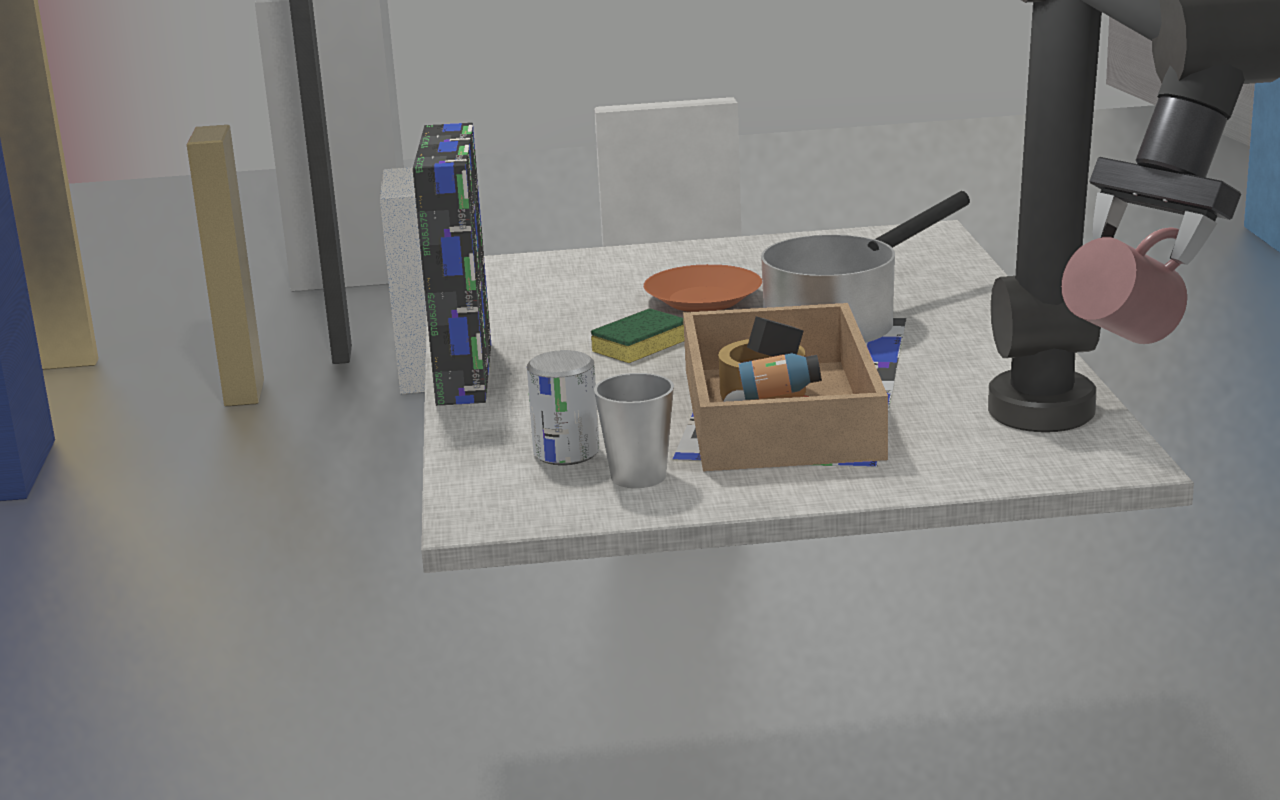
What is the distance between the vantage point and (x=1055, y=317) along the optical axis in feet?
6.647

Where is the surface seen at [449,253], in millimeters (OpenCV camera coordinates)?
(-220, -169, 2151)

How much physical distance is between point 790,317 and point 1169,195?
62.5 cm

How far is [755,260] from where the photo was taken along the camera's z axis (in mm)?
2675

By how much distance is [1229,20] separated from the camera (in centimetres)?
169.4

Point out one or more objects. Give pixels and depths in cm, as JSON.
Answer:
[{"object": "mug", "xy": [1126, 288], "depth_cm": 169.4}, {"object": "plate", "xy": [702, 286], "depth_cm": 256.8}]

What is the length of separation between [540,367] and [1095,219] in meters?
0.608

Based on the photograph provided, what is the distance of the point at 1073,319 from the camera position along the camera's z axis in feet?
6.653

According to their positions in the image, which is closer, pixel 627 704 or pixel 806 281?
pixel 806 281

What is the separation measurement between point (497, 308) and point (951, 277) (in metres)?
0.624

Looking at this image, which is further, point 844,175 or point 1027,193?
point 844,175

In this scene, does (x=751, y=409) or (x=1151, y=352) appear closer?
(x=751, y=409)

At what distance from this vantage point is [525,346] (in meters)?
2.395

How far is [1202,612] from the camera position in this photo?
10.954ft

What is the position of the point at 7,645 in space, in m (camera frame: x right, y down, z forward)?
(-1.166, 0.452, 3.440)

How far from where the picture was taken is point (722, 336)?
2260mm

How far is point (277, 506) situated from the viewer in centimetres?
394.4

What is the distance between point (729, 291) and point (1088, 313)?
87.8cm
